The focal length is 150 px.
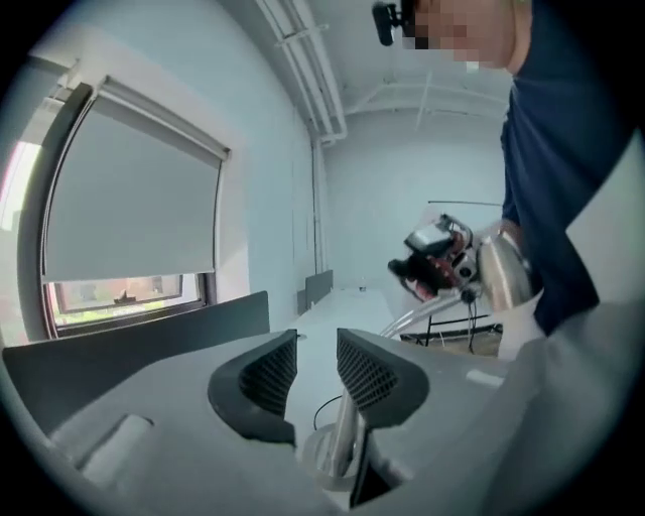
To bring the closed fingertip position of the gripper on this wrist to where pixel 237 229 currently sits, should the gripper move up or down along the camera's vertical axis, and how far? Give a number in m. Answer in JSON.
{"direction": "up", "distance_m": 0.175}

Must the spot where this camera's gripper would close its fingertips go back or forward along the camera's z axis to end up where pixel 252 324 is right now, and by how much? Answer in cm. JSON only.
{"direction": "forward", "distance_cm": 42.5}

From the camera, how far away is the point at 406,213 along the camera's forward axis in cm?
170.6

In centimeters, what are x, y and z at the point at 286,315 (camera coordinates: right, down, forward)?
(-22.8, 41.3, 98.0)

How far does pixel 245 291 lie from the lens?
0.642 meters

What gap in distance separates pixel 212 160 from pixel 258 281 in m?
0.695

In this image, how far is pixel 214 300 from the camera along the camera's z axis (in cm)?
68.2

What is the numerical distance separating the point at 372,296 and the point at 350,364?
4.846 feet

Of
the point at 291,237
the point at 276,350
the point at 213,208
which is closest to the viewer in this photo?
the point at 276,350

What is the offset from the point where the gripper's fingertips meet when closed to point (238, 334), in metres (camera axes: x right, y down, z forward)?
(-0.295, 0.224, 0.352)

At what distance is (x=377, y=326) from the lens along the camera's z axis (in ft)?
2.631

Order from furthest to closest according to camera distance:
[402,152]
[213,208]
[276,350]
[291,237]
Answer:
[402,152] → [291,237] → [213,208] → [276,350]

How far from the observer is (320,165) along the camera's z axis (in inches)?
68.93

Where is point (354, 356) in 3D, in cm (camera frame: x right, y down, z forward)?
(2.1, 6.4, 8.5)

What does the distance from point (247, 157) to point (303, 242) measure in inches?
32.62

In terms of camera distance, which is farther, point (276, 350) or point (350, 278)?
point (350, 278)

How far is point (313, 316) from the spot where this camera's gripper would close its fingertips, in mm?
937

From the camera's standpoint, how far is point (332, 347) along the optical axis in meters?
0.616

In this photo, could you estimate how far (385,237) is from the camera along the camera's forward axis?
69.80 inches

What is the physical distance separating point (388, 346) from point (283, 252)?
37.77 inches

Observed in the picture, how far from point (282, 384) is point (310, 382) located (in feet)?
1.476

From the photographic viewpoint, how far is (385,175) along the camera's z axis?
5.755ft

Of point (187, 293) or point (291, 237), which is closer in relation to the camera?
point (187, 293)

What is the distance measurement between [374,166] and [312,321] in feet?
6.452

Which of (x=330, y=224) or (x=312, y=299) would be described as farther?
(x=330, y=224)

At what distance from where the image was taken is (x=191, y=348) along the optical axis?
297 millimetres

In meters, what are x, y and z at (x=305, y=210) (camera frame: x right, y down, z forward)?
(-0.141, -0.439, 1.443)
